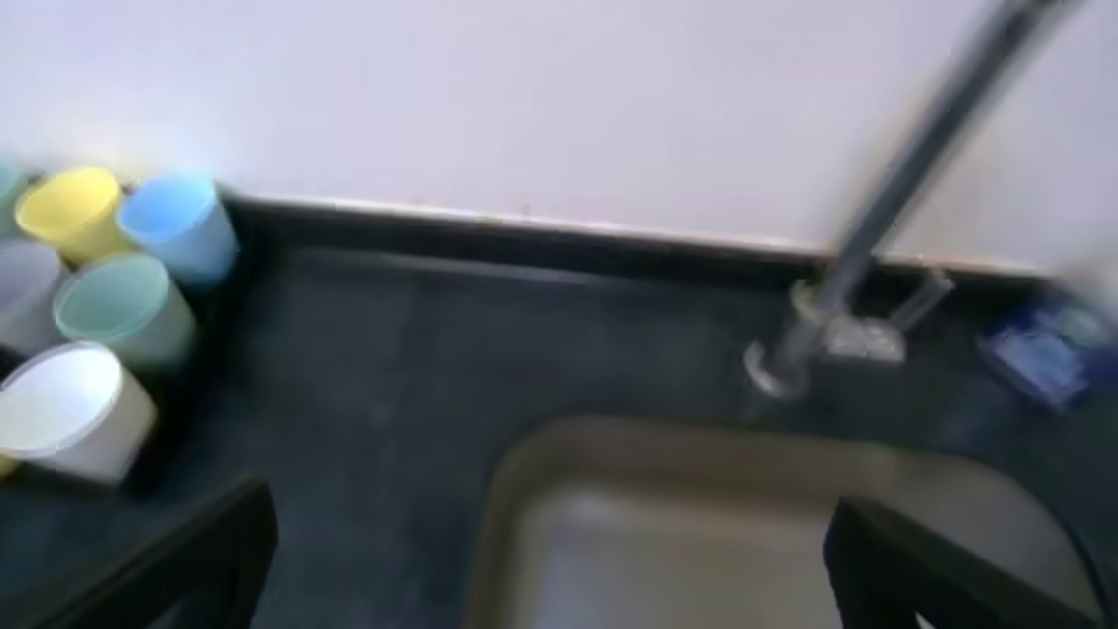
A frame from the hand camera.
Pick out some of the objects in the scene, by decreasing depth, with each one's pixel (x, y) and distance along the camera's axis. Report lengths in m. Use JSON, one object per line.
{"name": "blue cup", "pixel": [180, 221], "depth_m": 0.470}
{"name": "yellow cup", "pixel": [74, 210], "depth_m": 0.461}
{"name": "metal faucet", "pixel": [781, 367], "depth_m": 0.451}
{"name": "blue packet", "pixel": [1055, 348], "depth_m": 0.431}
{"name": "green cup", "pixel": [130, 304], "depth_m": 0.425}
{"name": "sink", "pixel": [591, 523], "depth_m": 0.414}
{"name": "white cup", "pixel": [75, 409], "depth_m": 0.369}

